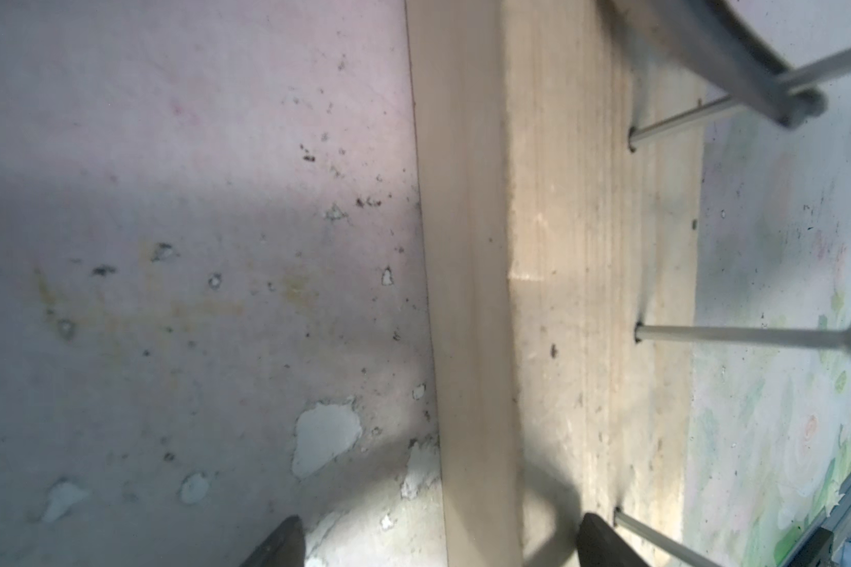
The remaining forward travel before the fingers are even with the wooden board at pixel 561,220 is 2.2 centimetres.
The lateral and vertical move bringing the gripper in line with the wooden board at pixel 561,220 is 2.9 centimetres to the right and 7.2 centimetres up.
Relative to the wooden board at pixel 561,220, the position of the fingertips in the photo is lower.
